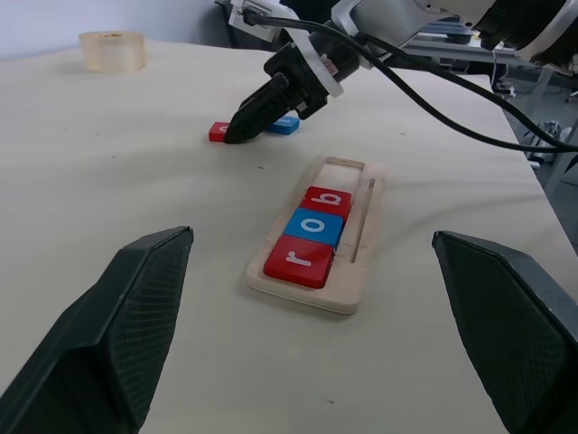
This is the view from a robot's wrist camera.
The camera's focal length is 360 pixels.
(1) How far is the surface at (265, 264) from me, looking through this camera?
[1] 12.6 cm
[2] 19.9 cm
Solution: 2
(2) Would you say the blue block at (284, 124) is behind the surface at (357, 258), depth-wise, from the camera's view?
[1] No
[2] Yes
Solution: 2
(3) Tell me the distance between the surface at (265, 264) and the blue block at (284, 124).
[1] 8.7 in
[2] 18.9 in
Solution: 1
